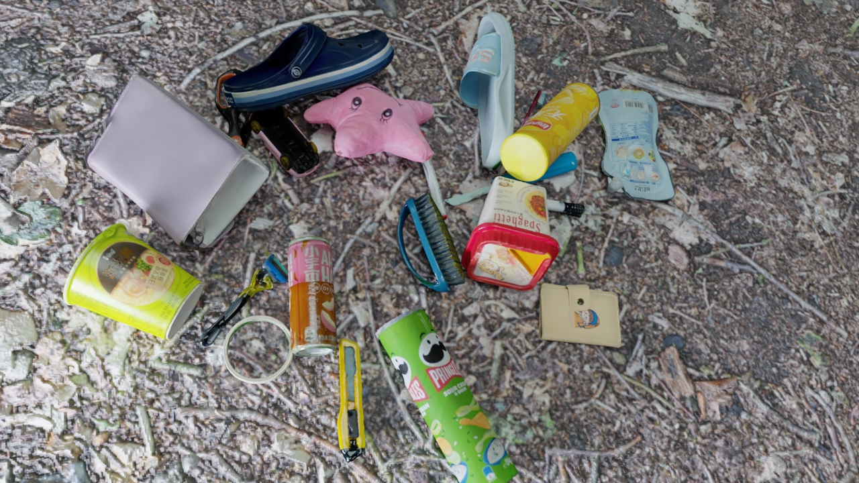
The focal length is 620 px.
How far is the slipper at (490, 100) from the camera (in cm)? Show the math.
Edge pixels: (489, 12), (486, 168)
Physical span parallel to the image plane ≈ 23.6 cm
Span in the image = √((489 − 486)² + (168 − 12)²) = 156 px
Distance from the camera = focal length × physical span ÷ span in the image = 620 × 23.6 ÷ 156 = 93.8 cm
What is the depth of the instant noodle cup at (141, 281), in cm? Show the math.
Edge pixels: (80, 253), (181, 327)
Physical span parallel to the image plane ≈ 15.1 cm
Span in the image = √((181 − 80)² + (327 − 253)²) = 125 px
Distance from the camera = focal length × physical span ÷ span in the image = 620 × 15.1 ÷ 125 = 74.9 cm
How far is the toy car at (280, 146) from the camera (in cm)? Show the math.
Edge pixels: (260, 111), (310, 174)
Physical span parallel to the image plane ≈ 11.5 cm
Span in the image = √((310 − 260)² + (174 − 111)²) = 80 px
Distance from the camera = focal length × physical span ÷ span in the image = 620 × 11.5 ÷ 80 = 89.1 cm
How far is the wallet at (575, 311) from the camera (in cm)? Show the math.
Edge pixels: (539, 315), (619, 315)
Physical span parallel to the image plane ≈ 11.1 cm
Span in the image = 619 − 539 = 80 px
Distance from the camera = focal length × physical span ÷ span in the image = 620 × 11.1 ÷ 80 = 86.0 cm
